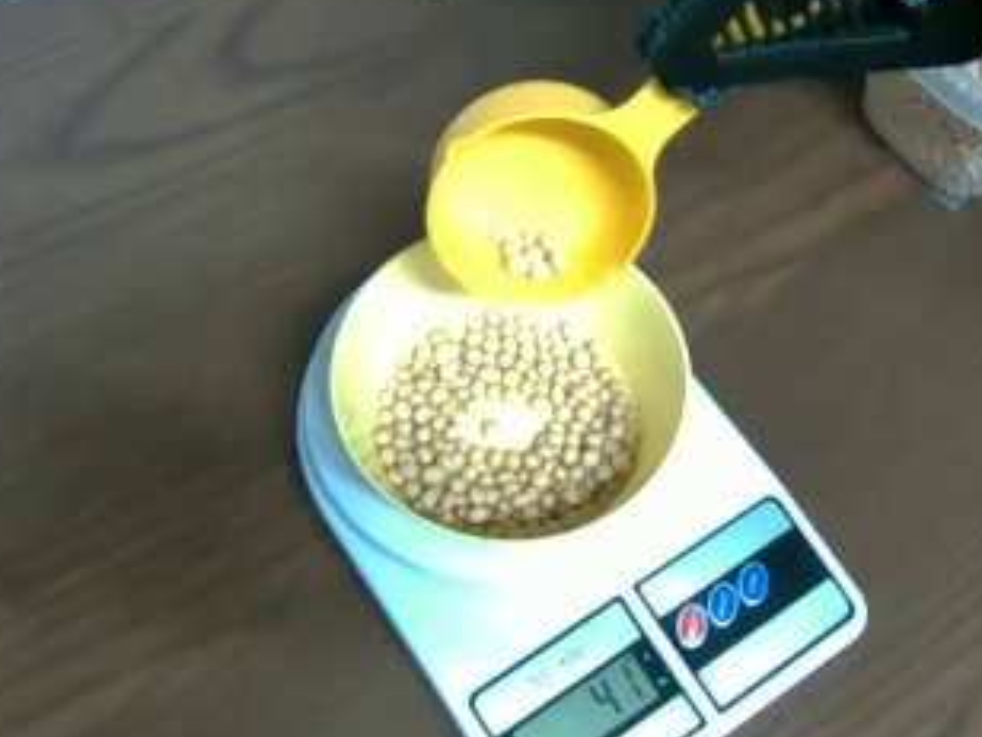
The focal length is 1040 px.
### depth check: the bright yellow scoop vs the white scale, which is farther
the white scale

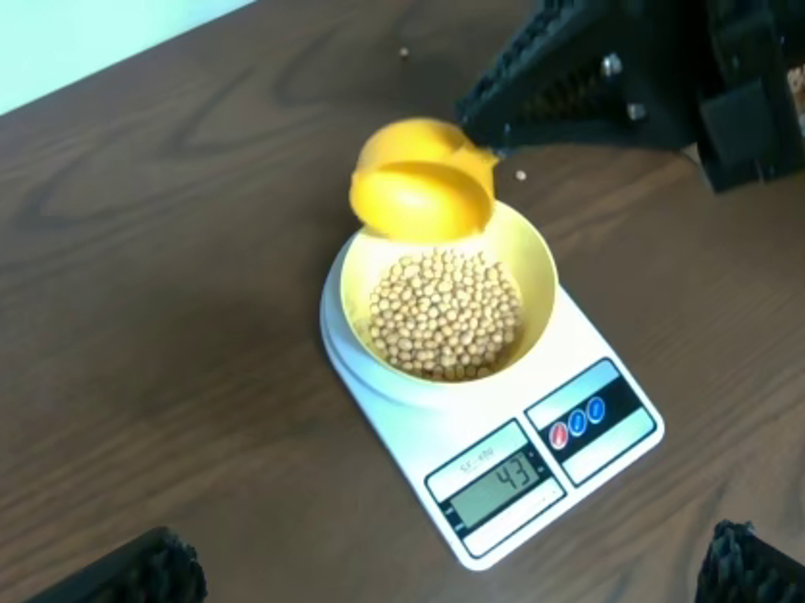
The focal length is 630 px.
### depth check: the pale yellow bowl at [513, 243] vs the bright yellow scoop, which is farther
the pale yellow bowl

